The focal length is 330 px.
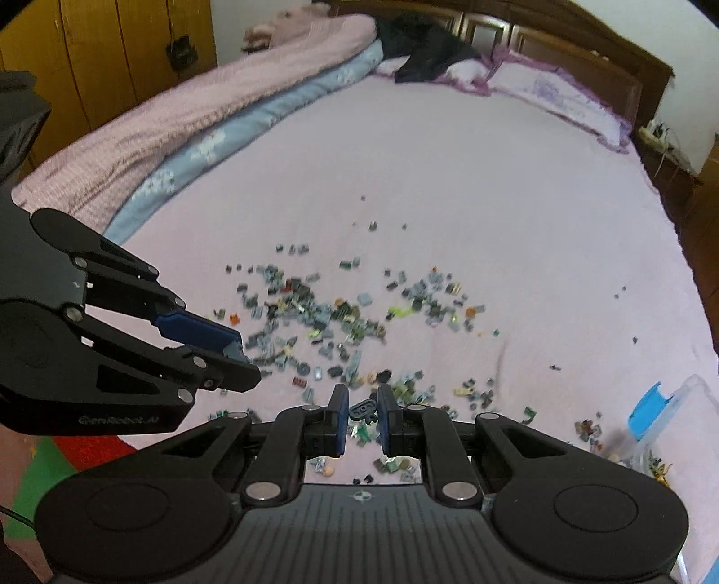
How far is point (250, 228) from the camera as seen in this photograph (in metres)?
0.56

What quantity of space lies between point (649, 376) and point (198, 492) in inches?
25.25

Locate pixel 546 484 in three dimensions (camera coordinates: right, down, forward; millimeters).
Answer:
(36, 34, 54)

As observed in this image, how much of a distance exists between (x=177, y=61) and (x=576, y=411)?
277.8cm

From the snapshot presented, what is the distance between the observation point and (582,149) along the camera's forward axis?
0.93 m

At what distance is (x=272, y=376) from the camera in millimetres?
400

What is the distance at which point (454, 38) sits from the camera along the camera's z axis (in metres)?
1.17

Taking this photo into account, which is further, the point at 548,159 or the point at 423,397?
the point at 548,159

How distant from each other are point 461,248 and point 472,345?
18.9 cm

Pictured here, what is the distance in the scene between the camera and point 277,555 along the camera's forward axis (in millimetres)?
40

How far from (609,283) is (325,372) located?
563mm

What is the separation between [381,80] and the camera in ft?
3.86

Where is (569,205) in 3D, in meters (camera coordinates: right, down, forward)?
(0.500, -0.266, 0.679)

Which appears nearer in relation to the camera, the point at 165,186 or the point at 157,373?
the point at 157,373

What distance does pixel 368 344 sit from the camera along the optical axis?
433 millimetres

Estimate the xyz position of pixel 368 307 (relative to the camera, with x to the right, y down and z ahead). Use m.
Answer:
(0.005, -0.009, 0.468)

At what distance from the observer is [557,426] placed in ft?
1.22

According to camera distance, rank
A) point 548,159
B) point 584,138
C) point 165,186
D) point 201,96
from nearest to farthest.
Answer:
point 165,186 < point 201,96 < point 548,159 < point 584,138

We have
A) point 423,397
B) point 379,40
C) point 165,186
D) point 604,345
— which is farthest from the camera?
point 379,40

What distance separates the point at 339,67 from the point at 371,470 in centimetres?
138.5

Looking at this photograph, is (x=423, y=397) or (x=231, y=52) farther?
(x=231, y=52)

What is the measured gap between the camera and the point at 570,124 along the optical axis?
1091 mm

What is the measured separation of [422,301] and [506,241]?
235mm
